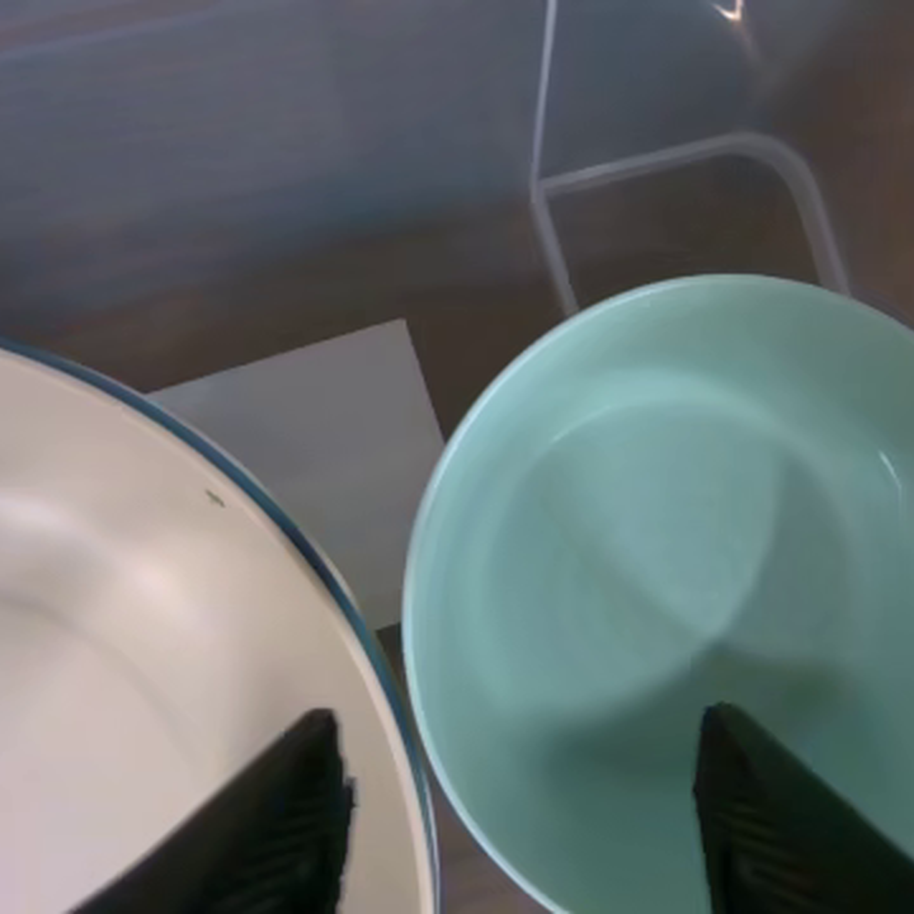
Prompt: The teal cup is to the right of the end effector, true?
[a] No [b] Yes
Response: [b]

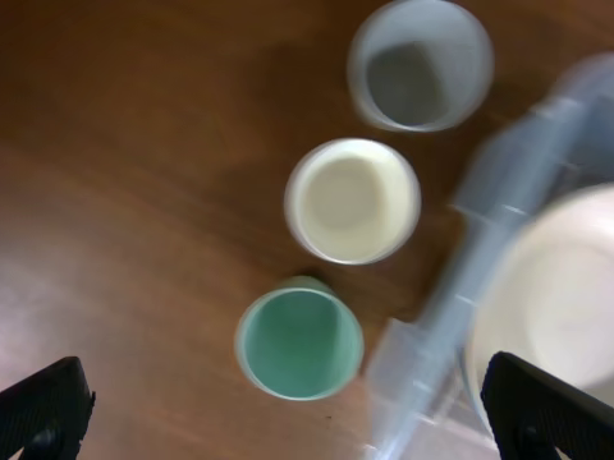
Prompt: The white plastic cup seen at [420, 65] is to the right of the end effector, true?
[a] Yes [b] No
Response: [a]

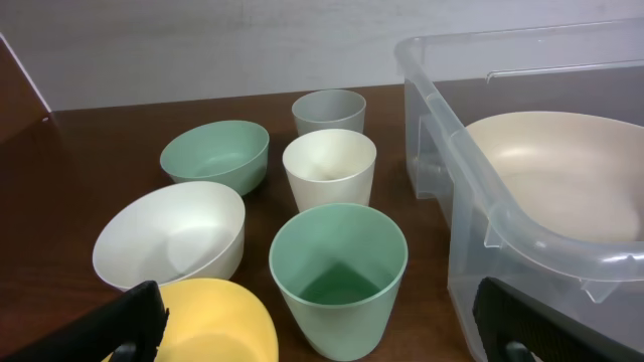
Prompt: The yellow bowl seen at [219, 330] is to the right of the end effector, true?
[a] Yes [b] No
Response: [b]

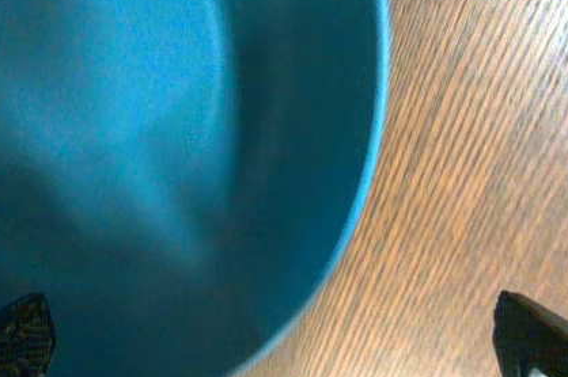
Prompt: The blue bowl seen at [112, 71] is to the right of the end effector, true?
[a] No [b] Yes
Response: [a]

